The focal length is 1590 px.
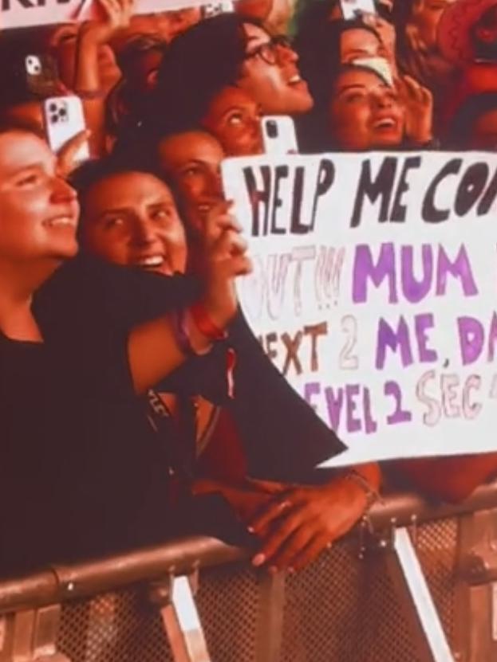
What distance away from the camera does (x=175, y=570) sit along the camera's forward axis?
2045mm

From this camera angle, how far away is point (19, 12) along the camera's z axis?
6.42 ft

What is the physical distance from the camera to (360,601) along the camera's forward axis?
2.26m

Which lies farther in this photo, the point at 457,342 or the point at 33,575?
the point at 457,342

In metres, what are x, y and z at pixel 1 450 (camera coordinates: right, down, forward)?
(-0.30, 0.14, 1.92)

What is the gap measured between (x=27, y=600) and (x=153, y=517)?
207 millimetres

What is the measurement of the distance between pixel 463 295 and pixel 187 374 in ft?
1.72

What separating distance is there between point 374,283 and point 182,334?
1.18ft

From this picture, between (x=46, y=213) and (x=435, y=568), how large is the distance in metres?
0.82

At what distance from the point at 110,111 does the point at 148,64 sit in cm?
8

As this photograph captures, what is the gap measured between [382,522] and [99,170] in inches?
25.9

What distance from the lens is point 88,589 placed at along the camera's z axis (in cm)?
197

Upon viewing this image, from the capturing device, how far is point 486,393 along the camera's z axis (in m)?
2.42

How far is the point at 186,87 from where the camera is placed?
6.79 feet

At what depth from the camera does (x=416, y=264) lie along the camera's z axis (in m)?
2.32

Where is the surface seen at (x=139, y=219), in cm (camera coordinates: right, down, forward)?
(-14, -14, 202)

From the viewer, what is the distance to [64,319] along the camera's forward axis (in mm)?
1968

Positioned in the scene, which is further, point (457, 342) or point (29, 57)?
point (457, 342)

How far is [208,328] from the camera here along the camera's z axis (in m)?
2.08

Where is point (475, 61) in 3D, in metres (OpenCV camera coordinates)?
(0.34, -0.40, 2.37)

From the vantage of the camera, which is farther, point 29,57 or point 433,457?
point 433,457
